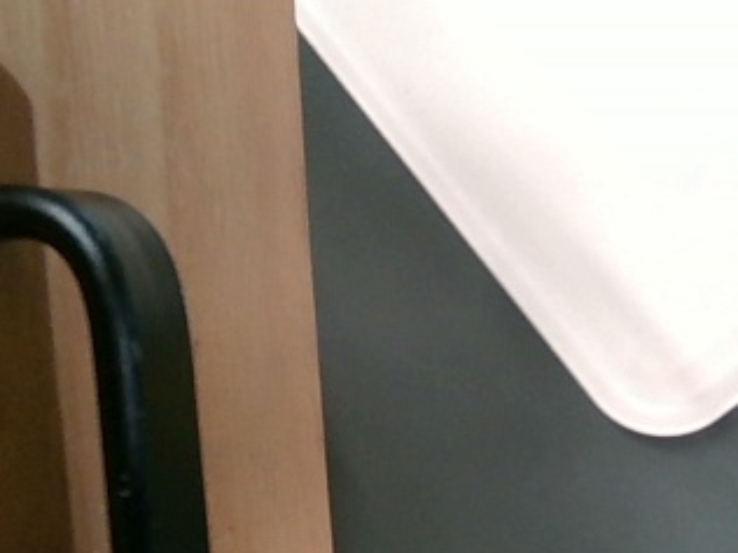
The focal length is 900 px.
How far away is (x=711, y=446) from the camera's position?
1.127ft

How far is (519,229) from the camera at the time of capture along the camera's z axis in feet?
1.228

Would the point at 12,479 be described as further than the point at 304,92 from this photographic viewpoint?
No

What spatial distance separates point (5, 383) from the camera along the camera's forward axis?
0.476 ft

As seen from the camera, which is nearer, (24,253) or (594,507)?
(24,253)

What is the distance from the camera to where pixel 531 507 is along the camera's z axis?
37.8cm

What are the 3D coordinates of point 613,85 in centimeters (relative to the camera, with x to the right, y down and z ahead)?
(9.8, -7.7, 35.5)

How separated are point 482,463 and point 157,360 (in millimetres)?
289

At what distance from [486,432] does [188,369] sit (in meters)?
0.280

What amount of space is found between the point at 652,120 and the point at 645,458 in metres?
0.138

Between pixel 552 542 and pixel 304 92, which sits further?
pixel 304 92

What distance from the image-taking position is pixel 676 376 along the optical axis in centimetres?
34.7

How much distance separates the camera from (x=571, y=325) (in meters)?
0.366

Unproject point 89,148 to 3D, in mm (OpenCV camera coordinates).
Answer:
(-47, -22, 167)

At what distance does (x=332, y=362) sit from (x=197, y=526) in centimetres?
29.8

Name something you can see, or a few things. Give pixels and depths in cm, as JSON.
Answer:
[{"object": "tray", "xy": [736, 64], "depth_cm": 33.4}, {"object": "handle", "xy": [141, 484], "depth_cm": 11.4}]

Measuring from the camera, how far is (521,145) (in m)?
0.373

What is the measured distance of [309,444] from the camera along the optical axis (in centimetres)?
21.1
